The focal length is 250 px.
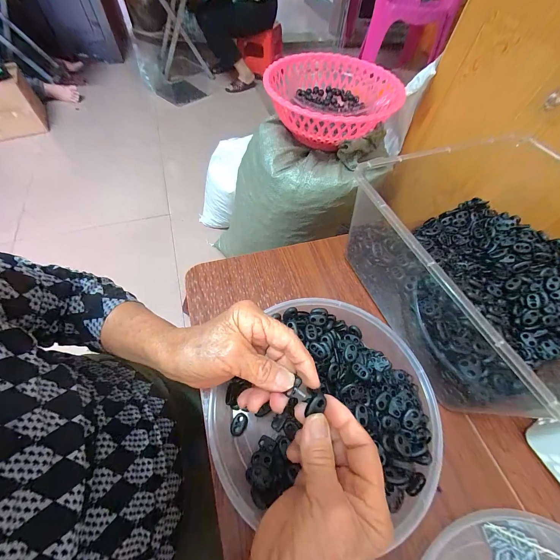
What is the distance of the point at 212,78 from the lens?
174.1 centimetres

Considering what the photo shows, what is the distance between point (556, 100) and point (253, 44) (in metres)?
2.093

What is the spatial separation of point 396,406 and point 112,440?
27.7cm

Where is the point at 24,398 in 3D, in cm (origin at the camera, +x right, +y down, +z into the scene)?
(-18.5, 8.6, 18.4)

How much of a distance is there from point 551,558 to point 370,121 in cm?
62.8

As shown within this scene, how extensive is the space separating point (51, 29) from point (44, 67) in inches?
15.54

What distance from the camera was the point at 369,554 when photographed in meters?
0.147

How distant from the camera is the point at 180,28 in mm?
1814

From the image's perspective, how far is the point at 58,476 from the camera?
0.606 feet

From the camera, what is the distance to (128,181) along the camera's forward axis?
1.886 meters

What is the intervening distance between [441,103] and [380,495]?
0.703 meters

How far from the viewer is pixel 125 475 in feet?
0.786

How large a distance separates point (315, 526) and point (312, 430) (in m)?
0.052

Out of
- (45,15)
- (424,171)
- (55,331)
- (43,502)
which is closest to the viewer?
(43,502)

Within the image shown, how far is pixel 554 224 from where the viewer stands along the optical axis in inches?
16.12

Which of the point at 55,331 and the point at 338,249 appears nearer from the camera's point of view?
the point at 55,331

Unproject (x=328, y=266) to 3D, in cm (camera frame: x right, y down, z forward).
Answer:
(7.4, -2.0, 39.1)

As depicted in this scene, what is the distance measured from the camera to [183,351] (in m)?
0.194

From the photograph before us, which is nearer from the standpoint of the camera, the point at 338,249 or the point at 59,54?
the point at 338,249

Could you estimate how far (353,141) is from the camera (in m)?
0.532

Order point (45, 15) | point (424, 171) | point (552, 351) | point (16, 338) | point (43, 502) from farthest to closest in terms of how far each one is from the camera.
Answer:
point (45, 15) → point (424, 171) → point (552, 351) → point (16, 338) → point (43, 502)

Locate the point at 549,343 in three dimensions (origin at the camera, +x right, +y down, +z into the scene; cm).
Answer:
(34.3, 8.1, 32.3)
